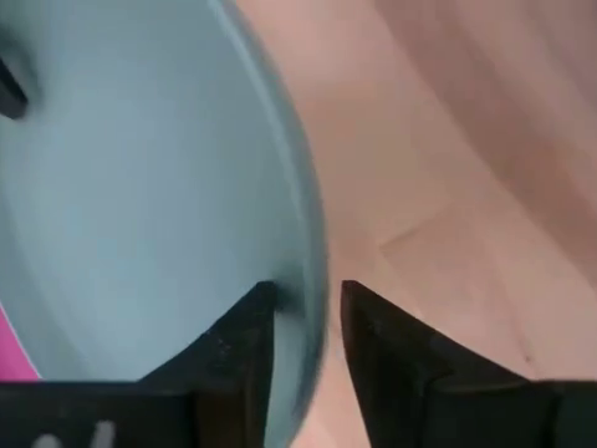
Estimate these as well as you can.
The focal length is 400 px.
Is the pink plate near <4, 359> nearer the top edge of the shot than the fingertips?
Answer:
Nope
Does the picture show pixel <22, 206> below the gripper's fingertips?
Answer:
Nope
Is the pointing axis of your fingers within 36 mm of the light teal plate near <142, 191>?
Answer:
Nope
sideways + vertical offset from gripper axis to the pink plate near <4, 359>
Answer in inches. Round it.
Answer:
Left 11 in and down 8 in
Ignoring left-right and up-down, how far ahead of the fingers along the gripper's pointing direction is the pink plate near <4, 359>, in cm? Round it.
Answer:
Roughly 22 cm
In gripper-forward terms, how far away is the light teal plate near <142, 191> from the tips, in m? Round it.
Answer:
Roughly 0.05 m
